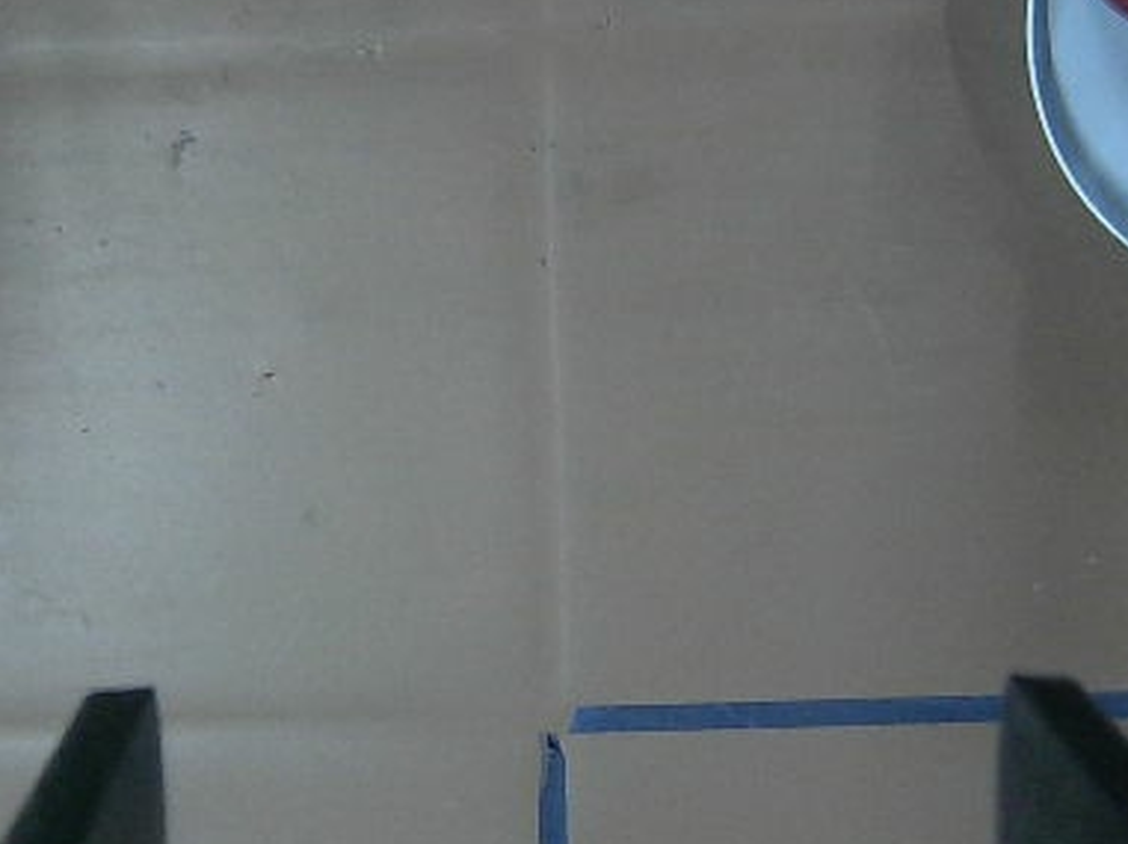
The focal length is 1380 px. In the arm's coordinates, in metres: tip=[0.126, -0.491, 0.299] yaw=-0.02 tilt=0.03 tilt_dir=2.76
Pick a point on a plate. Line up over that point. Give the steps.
Plate: pixel (1099, 128)
Spot straight below the gripper: (537, 311)
Gap right in the picture ≈ 0.177 m
Gap up in the picture ≈ 0.058 m
Picture right, in the arm's axes = (cos(yaw), sin(yaw)) = (cos(-0.02), sin(-0.02)) = (1.000, -0.020)
Picture up, in the arm's axes = (-sin(yaw), cos(yaw)) = (0.020, 1.000)
Move = gap right · picture right + gap up · picture up = 0.177 · (1.000, -0.020) + 0.058 · (0.020, 1.000) = (0.178, 0.054) m
Target = tip + move = (0.126, -0.491) + (0.178, 0.054) = (0.304, -0.437) m
Distance to move = √(0.178² + 0.054²) = 0.186 m
Lined up already (within 0.02 m)? 0.186 ≥ 0.02, so no
